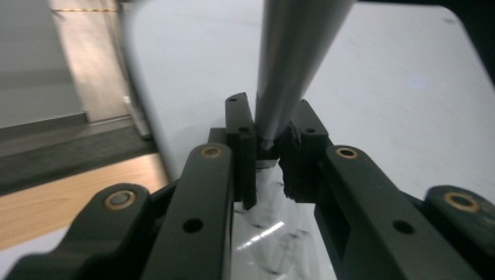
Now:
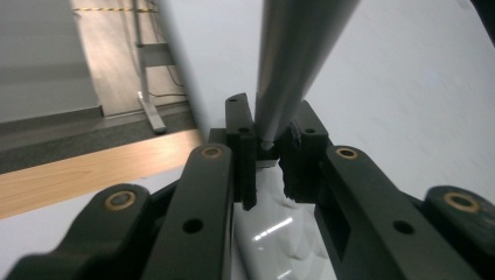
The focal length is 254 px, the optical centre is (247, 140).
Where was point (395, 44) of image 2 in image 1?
[384, 71]
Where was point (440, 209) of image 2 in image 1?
on the gripper
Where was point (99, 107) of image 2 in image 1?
[83, 114]
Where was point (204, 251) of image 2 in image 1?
on the gripper
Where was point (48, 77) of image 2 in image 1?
[28, 84]
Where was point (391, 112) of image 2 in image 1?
[382, 147]
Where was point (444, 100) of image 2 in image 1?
[434, 127]
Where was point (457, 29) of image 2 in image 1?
[444, 48]
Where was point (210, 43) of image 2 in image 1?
[187, 91]
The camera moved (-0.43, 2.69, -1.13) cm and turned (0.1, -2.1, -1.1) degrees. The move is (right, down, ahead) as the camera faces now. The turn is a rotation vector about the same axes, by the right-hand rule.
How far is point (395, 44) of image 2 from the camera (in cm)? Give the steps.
Same point in image 1: (384, 71)
Lens distortion: small
With the camera's turn undone = (384, 71) rotated by (-0.1, 2.1, 1.1) degrees = (398, 73)
Disparity in y = 73 − 44 = 29 px
Pixels from centre = 73 − 140 = -67 px
Depth = (focal length × move down − pixels from centre × move ahead) ÷ disparity = (254 × 2.69 − (-67) × (-1.13)) ÷ 29 = (683.26 − 75.71) ÷ 29 = 607.55 ÷ 29 = 20.9 cm
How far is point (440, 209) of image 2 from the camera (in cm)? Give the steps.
Same point in image 1: it moves with the camera, so can't triangulate
Estimated depth ≈ 6.0 cm
